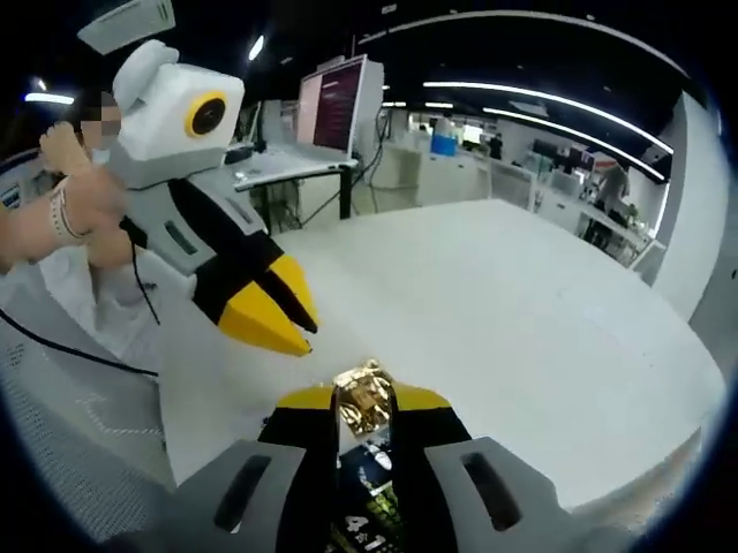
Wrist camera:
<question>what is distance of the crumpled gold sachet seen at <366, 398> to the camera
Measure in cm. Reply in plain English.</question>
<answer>Along the camera's viewing axis, the crumpled gold sachet seen at <366, 398> is 20.2 centimetres out.</answer>
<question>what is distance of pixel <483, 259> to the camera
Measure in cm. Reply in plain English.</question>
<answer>Along the camera's viewing axis, pixel <483, 259> is 43.6 centimetres out.</answer>
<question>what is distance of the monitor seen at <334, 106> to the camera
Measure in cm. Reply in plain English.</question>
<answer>Along the camera's viewing axis, the monitor seen at <334, 106> is 45.9 centimetres out.</answer>
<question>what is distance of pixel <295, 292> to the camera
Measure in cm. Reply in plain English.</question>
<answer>Along the camera's viewing axis, pixel <295, 292> is 13.7 centimetres out.</answer>
